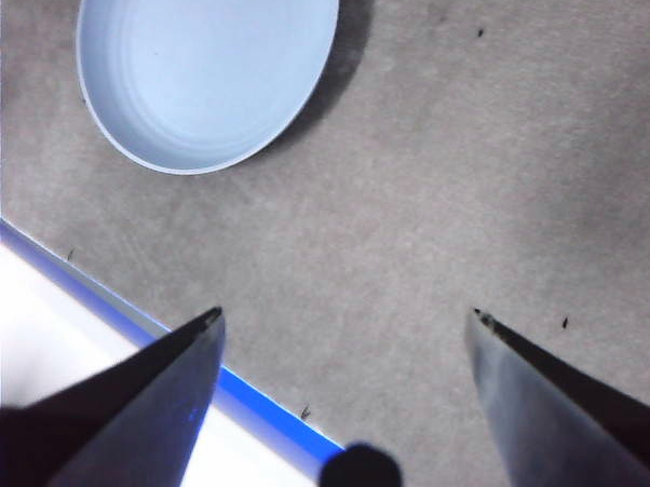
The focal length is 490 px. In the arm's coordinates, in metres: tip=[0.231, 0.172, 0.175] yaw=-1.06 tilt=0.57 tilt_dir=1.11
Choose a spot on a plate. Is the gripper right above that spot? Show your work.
Plate: pixel (200, 61)
Where the gripper would land: (451, 305)
Error right in the image ≈ -0.168 m
Error up in the image ≈ 0.162 m
Image right, in the arm's axes = (cos(yaw), sin(yaw)) = (cos(-1.06), sin(-1.06)) = (0.489, -0.872)
Image up, in the arm's axes = (-sin(yaw), cos(yaw)) = (0.872, 0.489)
Move = error right × image right + error up × image up = -0.168 × (0.489, -0.872) + 0.162 × (0.872, 0.489) = (0.059, 0.226) m
New position = tip + move = (0.231, 0.172) + (0.059, 0.226) = (0.290, 0.398) m
Distance to move = √(0.059² + 0.226²) = 0.234 m
Lined up (within 0.02 m)? 0.234 ≥ 0.02, so no
